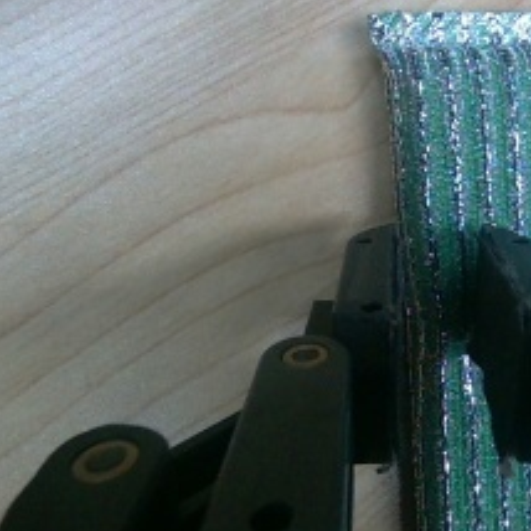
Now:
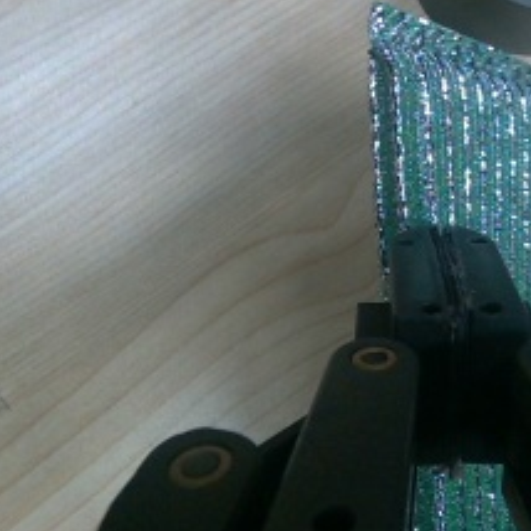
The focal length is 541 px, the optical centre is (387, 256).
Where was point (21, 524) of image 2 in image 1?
out of view
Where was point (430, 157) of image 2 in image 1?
moved
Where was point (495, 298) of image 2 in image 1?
on the gripper
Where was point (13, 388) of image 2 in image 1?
out of view
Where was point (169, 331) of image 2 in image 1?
[55, 258]
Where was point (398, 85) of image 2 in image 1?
moved
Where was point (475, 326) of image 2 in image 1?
on the gripper
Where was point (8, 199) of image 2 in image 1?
out of view
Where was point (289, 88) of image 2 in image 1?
out of view
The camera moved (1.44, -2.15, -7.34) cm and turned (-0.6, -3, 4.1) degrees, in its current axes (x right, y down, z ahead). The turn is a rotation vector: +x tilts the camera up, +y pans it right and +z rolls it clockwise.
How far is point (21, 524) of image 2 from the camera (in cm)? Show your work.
In image 1: out of view, so can't triangulate
Depth ≈ 17.6 cm
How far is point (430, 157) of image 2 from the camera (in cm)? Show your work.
In image 1: it moved, so can't triangulate
Depth ≈ 13.2 cm
